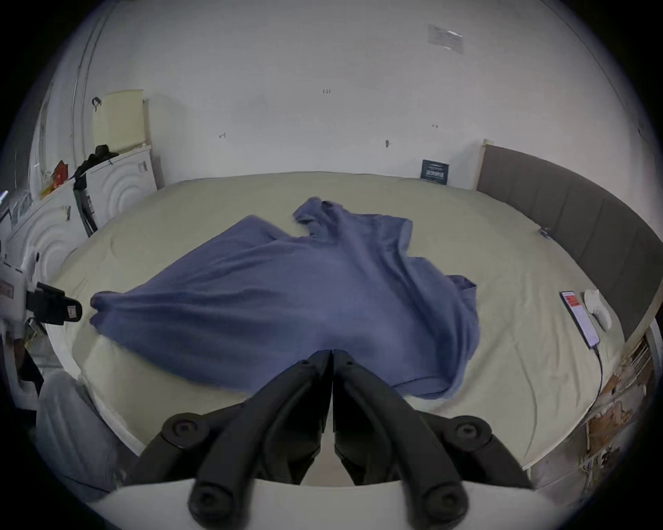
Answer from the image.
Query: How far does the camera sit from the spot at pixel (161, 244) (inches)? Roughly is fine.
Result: ~14 inches
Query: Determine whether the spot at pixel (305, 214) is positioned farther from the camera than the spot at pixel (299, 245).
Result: yes
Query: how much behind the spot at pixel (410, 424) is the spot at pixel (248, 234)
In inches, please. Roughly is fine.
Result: ~12 inches
